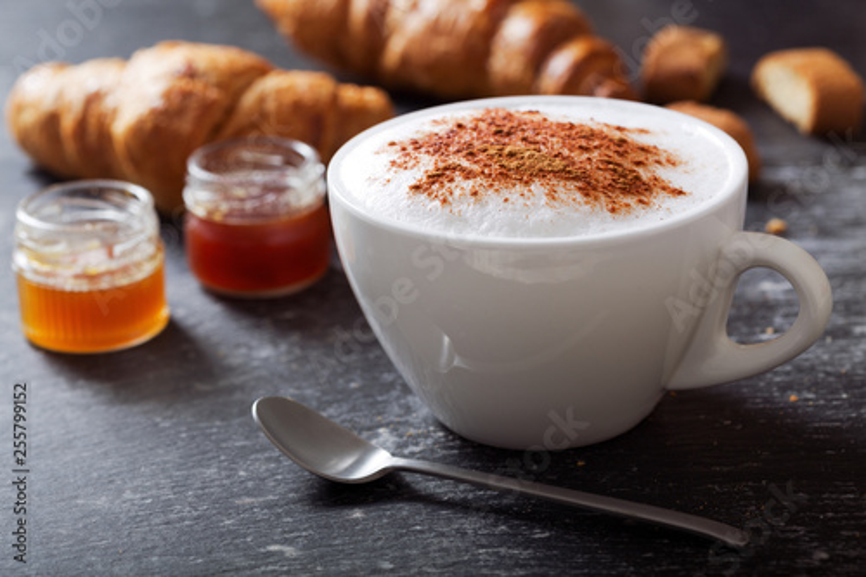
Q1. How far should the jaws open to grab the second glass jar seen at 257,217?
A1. About 1.8 in.

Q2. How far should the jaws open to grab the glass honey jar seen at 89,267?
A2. About 1.7 in.

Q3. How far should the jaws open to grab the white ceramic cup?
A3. About 4.4 in.

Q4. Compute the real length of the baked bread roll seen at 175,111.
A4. About 5.1 in.

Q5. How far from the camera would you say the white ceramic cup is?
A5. About 15.4 in.

